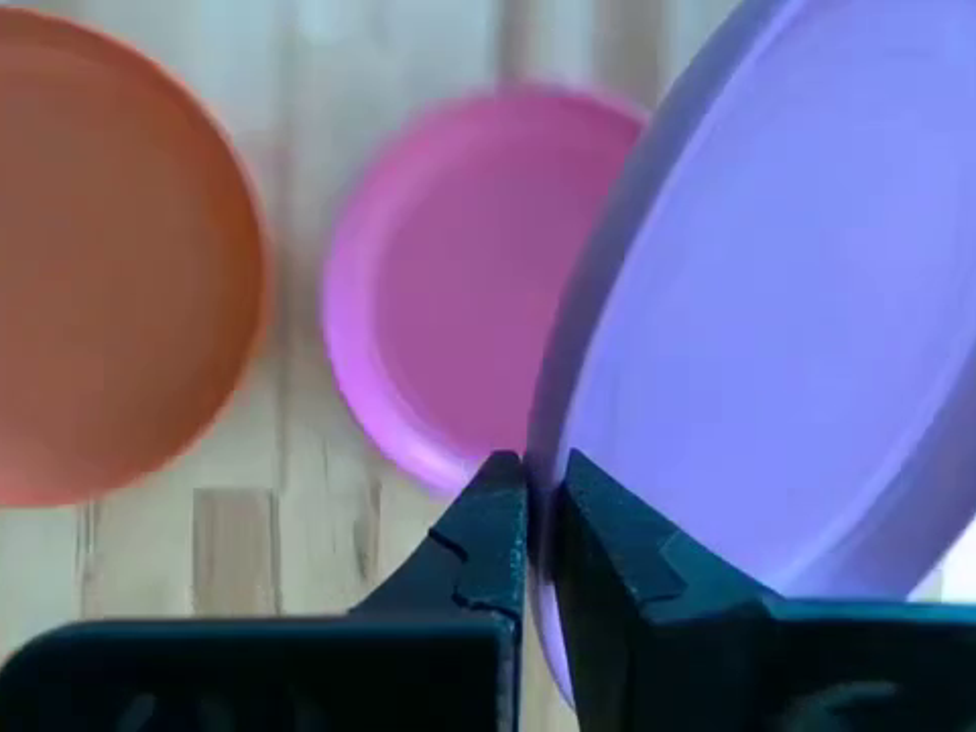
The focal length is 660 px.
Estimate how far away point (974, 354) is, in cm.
19.1
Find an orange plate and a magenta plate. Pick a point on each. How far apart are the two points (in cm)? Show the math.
Orange plate: at (39, 265), depth ~ 28.6 cm
Magenta plate: at (476, 204), depth ~ 31.5 cm
Gap across the image ~ 19.4 cm
Depth gap = 31.5 - 28.6 = 2.9 cm
Distance = sqrt(gap across the image**2 + depth gap**2) = sqrt(19.4**2 + 2.9**2) = 19.6 cm
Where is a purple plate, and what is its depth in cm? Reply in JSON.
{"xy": [834, 297], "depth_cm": 15.5}
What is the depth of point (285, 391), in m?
0.314
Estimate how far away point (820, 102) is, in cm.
12.6
